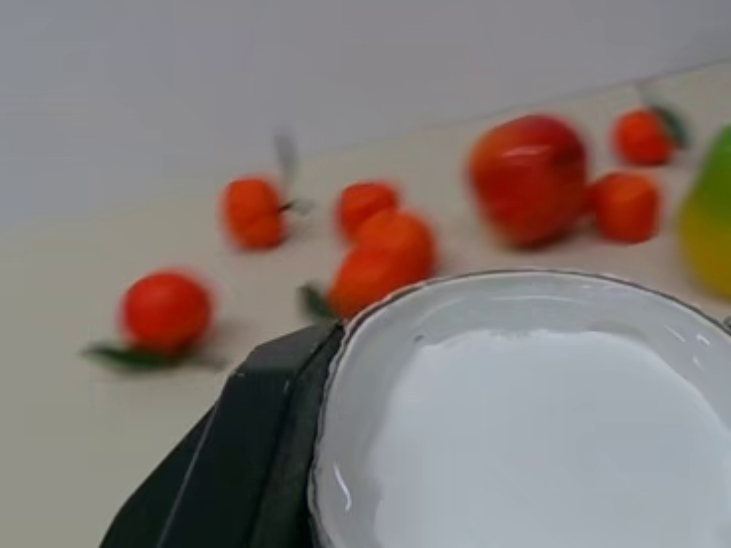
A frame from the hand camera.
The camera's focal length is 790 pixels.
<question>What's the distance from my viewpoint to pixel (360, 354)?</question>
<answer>~4 in</answer>
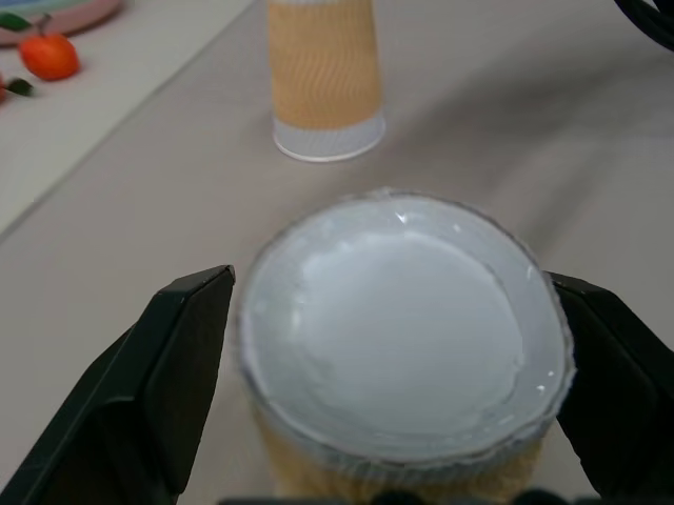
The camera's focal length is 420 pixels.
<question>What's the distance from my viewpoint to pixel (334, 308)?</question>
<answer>~3 in</answer>
